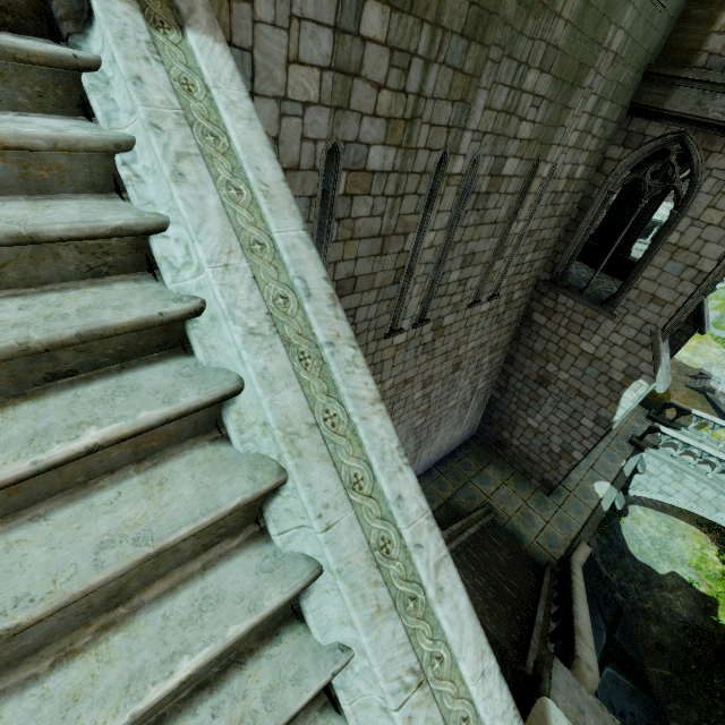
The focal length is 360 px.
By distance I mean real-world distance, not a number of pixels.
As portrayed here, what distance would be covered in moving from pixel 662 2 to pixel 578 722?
11.7m

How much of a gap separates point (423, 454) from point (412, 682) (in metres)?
12.0

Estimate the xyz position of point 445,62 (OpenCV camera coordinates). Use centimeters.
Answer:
(111, -398, 482)

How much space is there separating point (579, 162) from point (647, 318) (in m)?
4.71

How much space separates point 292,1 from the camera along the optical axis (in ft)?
11.0

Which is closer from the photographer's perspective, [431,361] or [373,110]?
[373,110]

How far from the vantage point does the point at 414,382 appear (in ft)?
32.3

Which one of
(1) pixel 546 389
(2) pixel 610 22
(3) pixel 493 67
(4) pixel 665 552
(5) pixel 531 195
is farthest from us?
(4) pixel 665 552

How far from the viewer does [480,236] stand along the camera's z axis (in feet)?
26.5

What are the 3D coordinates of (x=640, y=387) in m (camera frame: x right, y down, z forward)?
(8.31, 0.76, 10.84)

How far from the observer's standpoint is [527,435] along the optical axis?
46.6 feet

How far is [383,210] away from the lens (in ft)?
18.6

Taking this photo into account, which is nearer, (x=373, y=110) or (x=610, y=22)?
(x=373, y=110)

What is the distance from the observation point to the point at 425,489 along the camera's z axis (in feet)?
44.0

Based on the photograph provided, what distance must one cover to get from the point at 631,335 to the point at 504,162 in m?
6.98

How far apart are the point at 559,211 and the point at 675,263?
320 centimetres

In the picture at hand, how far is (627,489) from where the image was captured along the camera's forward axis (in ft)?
60.7

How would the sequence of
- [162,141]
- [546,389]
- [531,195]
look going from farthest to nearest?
[546,389], [531,195], [162,141]

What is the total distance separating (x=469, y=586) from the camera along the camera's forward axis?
7.74 m

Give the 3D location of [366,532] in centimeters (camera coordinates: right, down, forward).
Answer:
(2, 71, 152)

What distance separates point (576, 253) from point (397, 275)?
7.52m

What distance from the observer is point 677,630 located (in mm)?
17422

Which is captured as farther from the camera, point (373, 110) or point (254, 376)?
point (373, 110)
